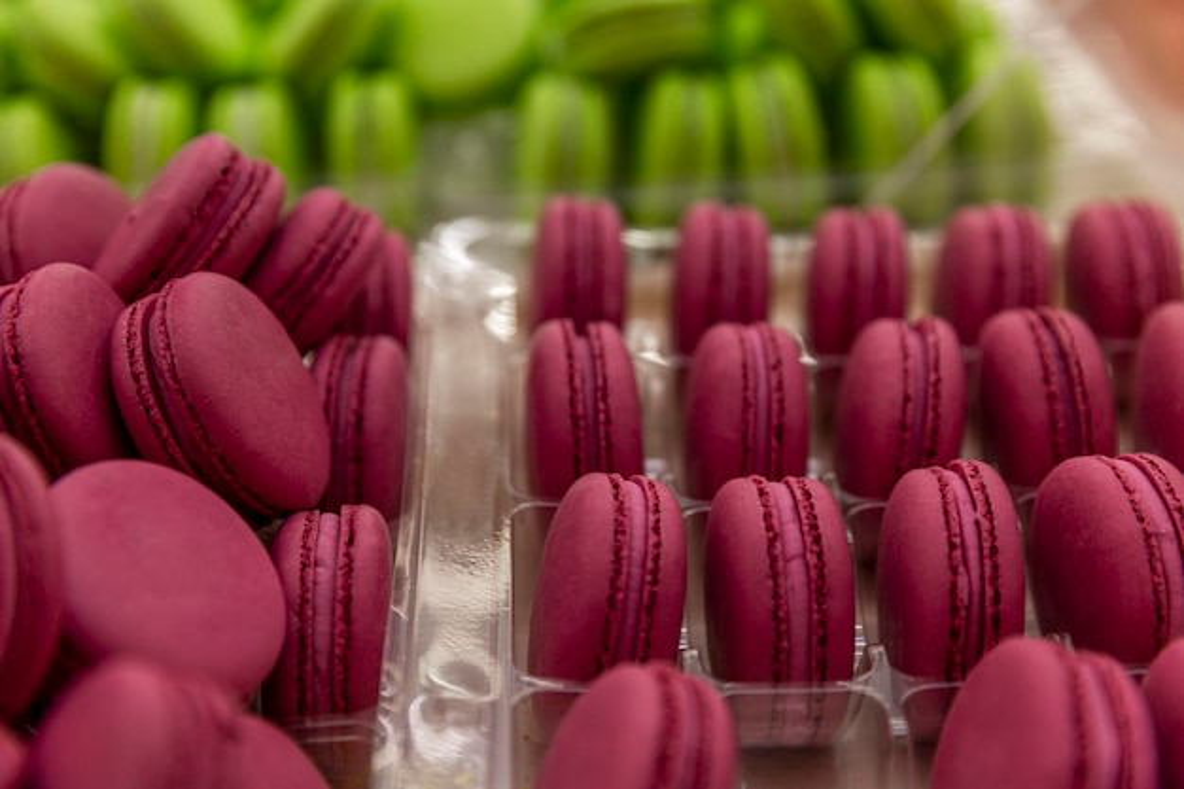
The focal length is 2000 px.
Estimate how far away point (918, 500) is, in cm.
34.7
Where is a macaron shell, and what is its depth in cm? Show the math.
Pixel: (165, 576)
Endpoints: (55, 483), (271, 666)
Span in pixels = sqrt((271 - 55)^2 + (666 - 483)^2) = 283 px
True span ≈ 4.5 cm
Distance from the camera = focal length * true span / span in pixels = 2000 * 4.5 / 283 = 31.8 cm
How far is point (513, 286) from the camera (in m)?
0.474
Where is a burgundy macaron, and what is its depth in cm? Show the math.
Pixel: (222, 394)
Endpoints: (144, 298), (311, 506)
Span in pixels = sqrt((311 - 144)^2 + (506 - 298)^2) = 267 px
True span ≈ 4.7 cm
Distance from the camera = focal length * true span / span in pixels = 2000 * 4.7 / 267 = 35.2 cm
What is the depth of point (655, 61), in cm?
54.2
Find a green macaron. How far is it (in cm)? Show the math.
Pixel: (778, 140)
Endpoints: (765, 61), (793, 226)
Span in pixels = sqrt((793 - 765)^2 + (226 - 61)^2) = 167 px
True span ≈ 4.5 cm
Distance from the camera = focal length * true span / span in pixels = 2000 * 4.5 / 167 = 53.9 cm
